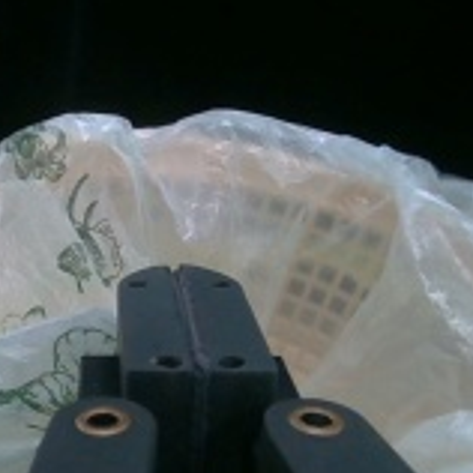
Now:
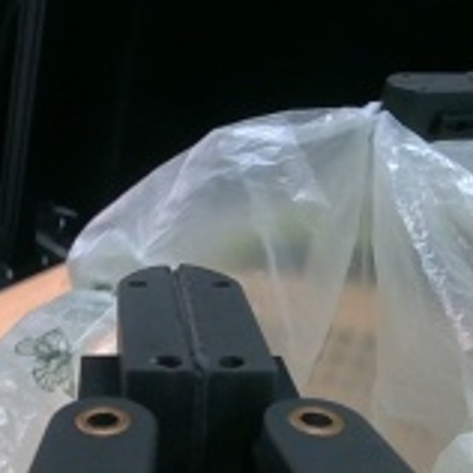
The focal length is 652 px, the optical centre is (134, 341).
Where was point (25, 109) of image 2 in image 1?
out of view
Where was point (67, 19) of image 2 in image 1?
out of view
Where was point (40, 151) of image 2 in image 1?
out of view
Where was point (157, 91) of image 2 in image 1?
[110, 25]
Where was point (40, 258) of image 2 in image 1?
out of view
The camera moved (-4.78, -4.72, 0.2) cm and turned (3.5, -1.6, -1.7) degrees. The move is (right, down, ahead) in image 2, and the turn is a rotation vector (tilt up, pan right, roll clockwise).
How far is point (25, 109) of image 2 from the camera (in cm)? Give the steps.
Same point in image 1: out of view, so can't triangulate
Estimated depth ≈ 157.1 cm
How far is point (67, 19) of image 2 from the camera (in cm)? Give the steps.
Same point in image 1: out of view, so can't triangulate
Estimated depth ≈ 150.9 cm
